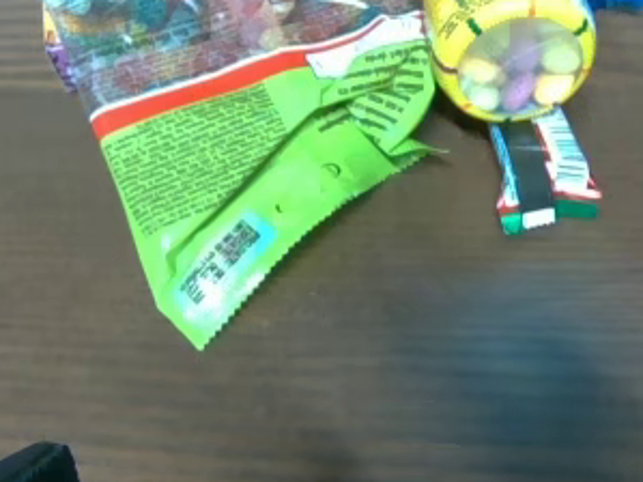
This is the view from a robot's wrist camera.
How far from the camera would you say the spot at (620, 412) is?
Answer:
The camera is separated from the spot at (620, 412) by 8.1 inches.
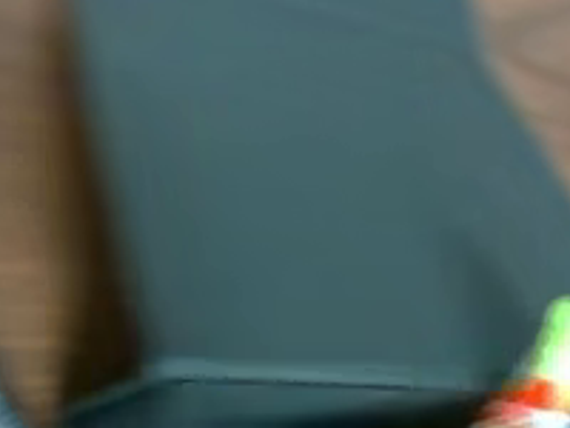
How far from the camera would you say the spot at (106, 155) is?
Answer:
The camera is separated from the spot at (106, 155) by 10.2 inches.
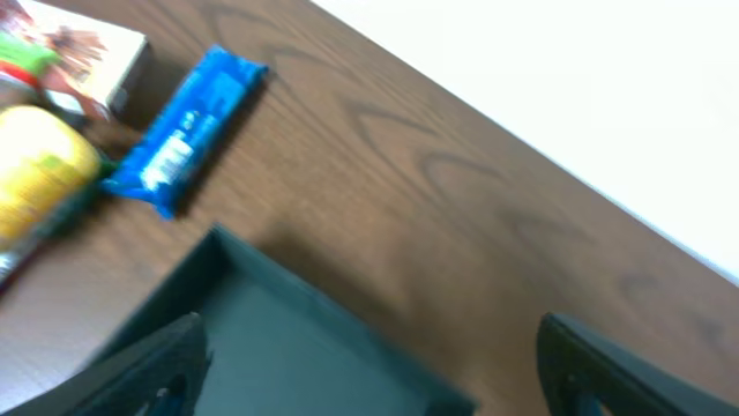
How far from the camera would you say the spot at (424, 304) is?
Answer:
The camera is separated from the spot at (424, 304) by 12.7 inches.
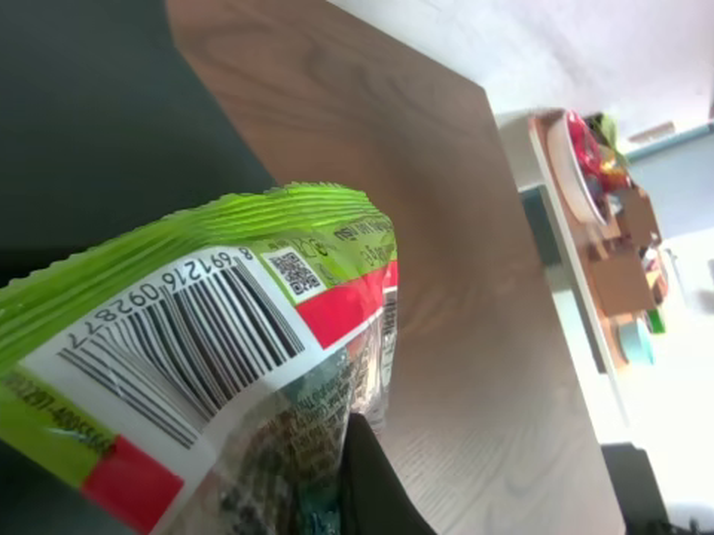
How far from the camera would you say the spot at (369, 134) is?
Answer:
The camera is separated from the spot at (369, 134) by 19.6 inches.
